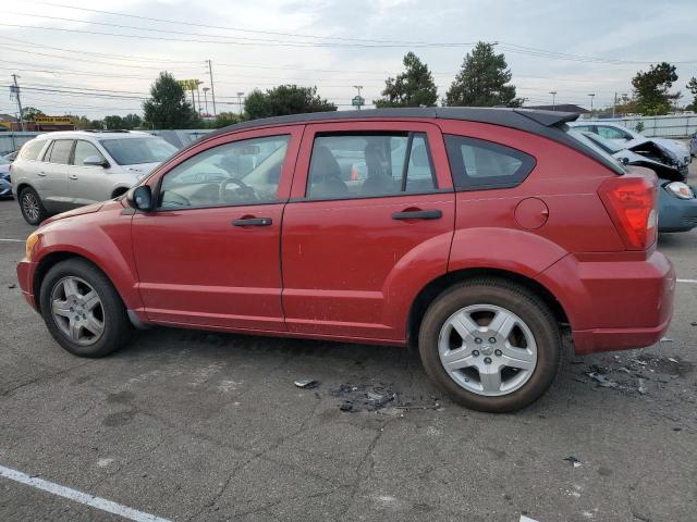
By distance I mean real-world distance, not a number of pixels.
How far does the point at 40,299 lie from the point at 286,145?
2383 millimetres

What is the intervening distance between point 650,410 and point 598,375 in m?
0.50

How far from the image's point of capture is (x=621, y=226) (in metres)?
2.95

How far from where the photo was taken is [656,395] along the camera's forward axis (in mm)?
3494

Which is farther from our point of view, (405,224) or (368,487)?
(405,224)

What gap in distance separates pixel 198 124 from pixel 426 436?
226 feet

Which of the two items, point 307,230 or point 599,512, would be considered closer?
point 599,512

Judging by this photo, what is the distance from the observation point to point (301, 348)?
14.5 ft

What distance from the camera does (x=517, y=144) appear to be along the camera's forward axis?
10.4 feet

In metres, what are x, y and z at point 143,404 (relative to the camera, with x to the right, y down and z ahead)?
(-1.28, 0.90, 3.60)

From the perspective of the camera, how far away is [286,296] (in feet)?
12.0

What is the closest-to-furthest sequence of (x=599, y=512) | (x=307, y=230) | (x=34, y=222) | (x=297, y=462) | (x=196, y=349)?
(x=599, y=512) → (x=297, y=462) → (x=307, y=230) → (x=196, y=349) → (x=34, y=222)

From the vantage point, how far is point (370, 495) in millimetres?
2639

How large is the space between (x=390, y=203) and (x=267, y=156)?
3.24 feet

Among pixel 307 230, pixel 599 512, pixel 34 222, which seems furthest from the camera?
pixel 34 222

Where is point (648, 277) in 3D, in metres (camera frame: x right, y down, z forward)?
(1.55, 0.09, 2.96)

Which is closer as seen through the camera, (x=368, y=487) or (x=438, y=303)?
(x=368, y=487)

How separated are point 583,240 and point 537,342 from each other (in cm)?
59

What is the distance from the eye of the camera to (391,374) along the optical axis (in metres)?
3.92

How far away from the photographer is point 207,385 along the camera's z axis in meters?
3.85

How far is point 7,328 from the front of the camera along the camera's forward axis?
5.15 m

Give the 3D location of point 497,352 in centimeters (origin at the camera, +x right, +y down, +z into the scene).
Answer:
(83, 51, 322)

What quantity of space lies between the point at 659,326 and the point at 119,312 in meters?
3.56
